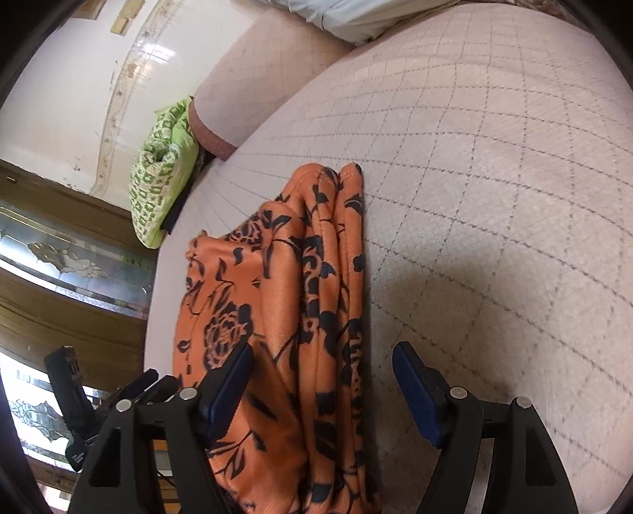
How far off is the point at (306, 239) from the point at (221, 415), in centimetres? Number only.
10.7

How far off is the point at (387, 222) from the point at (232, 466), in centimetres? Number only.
18.5

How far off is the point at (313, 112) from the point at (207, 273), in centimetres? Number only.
26.8

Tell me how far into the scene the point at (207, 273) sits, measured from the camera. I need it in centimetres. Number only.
24.9

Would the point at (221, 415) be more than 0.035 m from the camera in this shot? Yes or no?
Yes.

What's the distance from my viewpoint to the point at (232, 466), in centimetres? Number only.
10.8

